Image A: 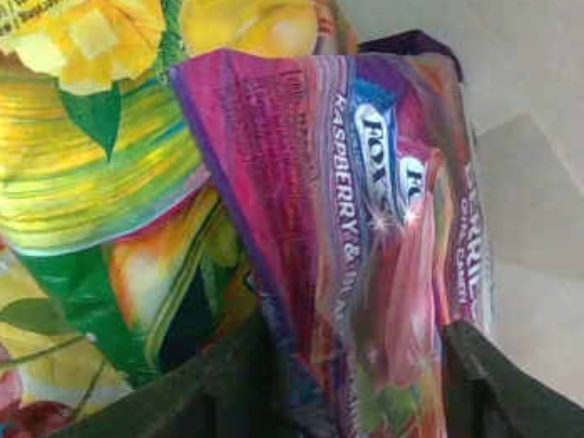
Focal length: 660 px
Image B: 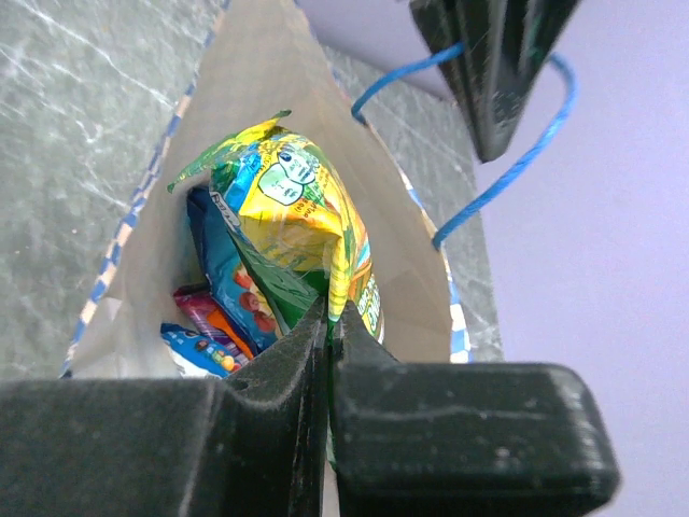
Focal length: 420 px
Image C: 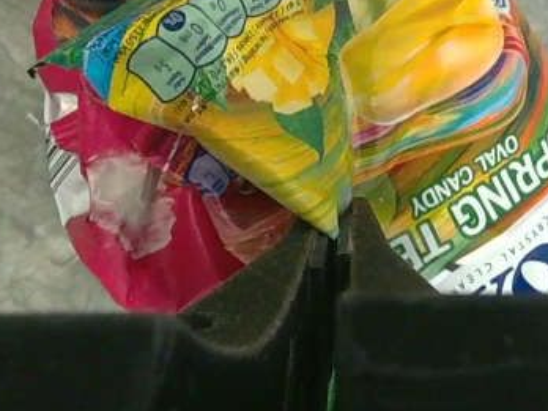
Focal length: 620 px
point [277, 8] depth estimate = 12 cm
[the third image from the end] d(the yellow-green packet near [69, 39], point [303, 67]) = 4 cm
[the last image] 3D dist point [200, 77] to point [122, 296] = 8 cm
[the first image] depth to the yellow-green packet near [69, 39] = 12 cm
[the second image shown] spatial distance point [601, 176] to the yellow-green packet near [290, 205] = 59 cm
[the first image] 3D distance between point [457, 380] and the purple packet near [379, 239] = 3 cm
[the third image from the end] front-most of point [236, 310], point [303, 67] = point [303, 67]
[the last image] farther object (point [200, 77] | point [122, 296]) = point [122, 296]
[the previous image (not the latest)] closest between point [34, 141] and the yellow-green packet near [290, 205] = the yellow-green packet near [290, 205]
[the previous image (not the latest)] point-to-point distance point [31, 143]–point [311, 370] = 42 cm
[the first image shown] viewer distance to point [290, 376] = 13 cm
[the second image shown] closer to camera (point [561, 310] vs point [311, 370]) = point [311, 370]
